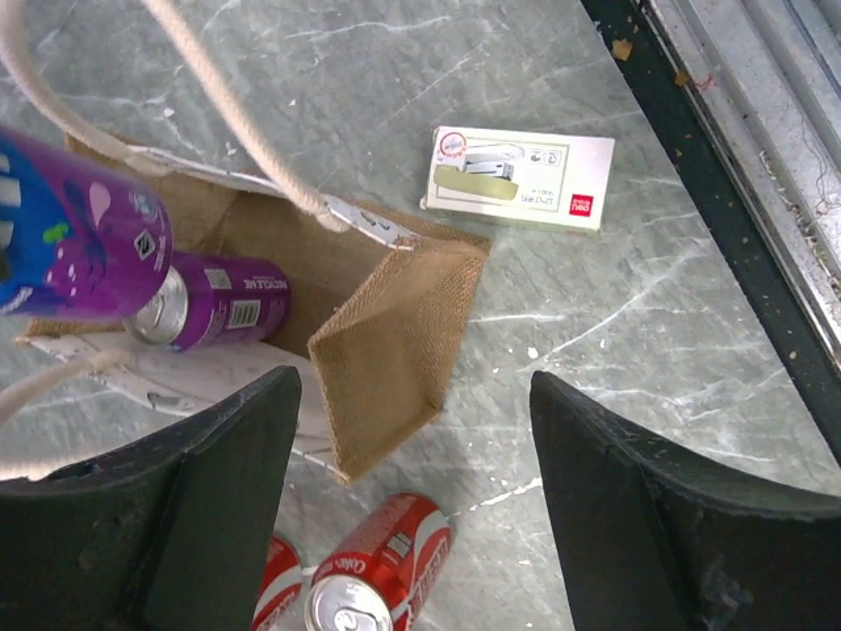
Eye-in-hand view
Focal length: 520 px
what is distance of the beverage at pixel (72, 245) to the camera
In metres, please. Estimated at 0.17 metres.
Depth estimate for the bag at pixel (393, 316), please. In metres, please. Estimated at 0.30 metres.
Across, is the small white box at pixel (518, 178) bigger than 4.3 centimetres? yes
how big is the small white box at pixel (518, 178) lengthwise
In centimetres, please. I make the small white box at pixel (518, 178) about 11 centimetres.
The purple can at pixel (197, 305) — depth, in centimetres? Roughly 31 centimetres.
